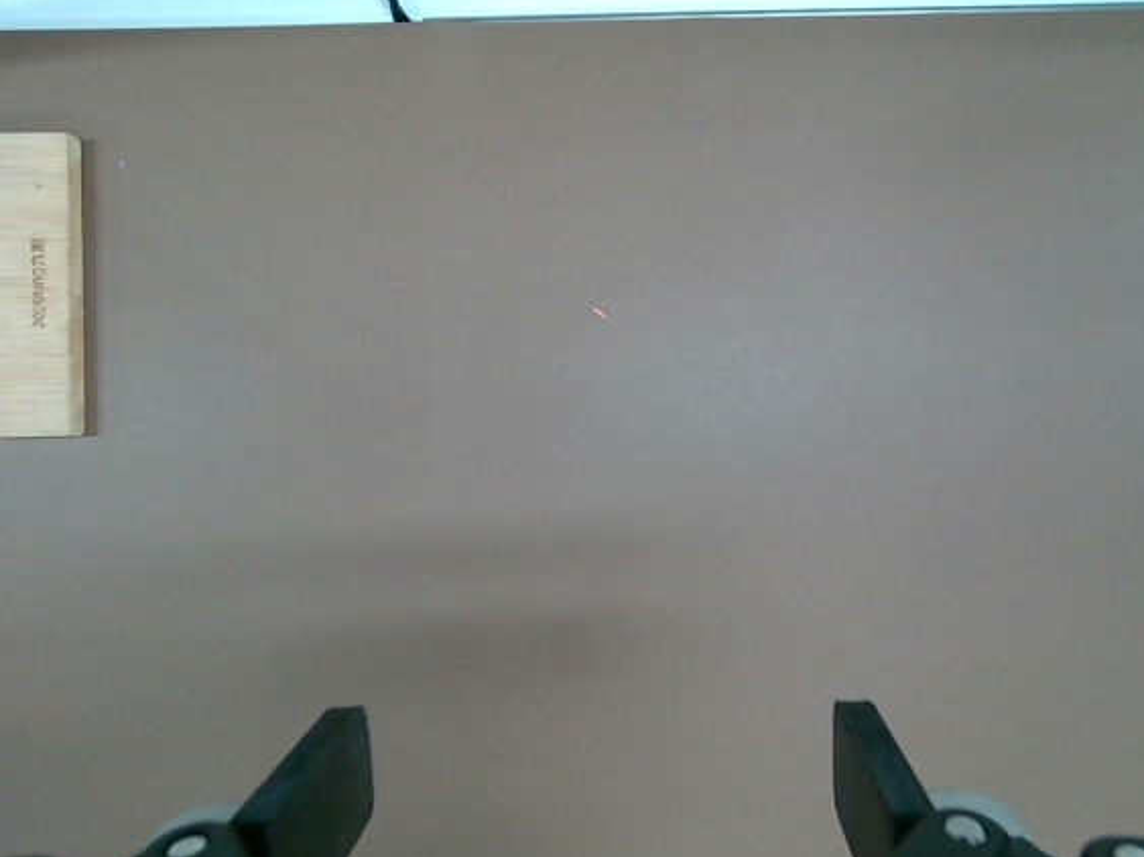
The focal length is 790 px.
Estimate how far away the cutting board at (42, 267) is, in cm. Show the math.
True span ~ 23.6 cm
Opposite edges: (42, 135), (42, 435)
Span in the image = 435 - 135 = 300 px
Depth = focal length * true span / span in the image = 790 * 23.6 / 300 = 62.1 cm
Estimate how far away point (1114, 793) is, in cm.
63.0
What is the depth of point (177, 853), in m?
0.102
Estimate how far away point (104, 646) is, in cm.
62.2
